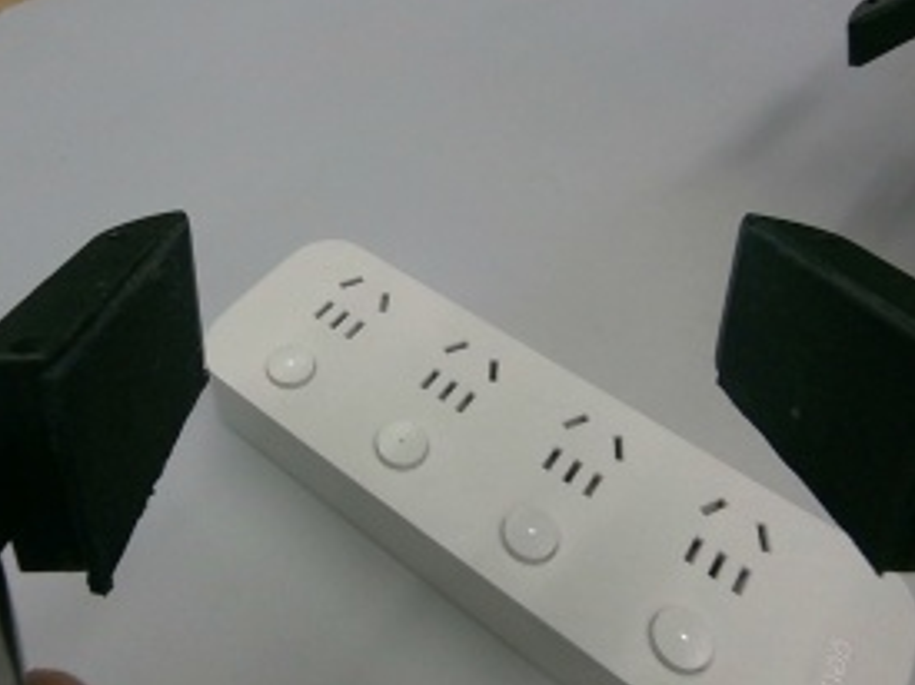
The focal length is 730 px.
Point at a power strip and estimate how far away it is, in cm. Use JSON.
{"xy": [650, 576], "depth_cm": 18.2}
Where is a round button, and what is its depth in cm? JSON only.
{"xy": [680, 636], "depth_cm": 17.1}
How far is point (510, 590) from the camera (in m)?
0.179
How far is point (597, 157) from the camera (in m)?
0.329
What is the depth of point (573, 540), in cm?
18.7
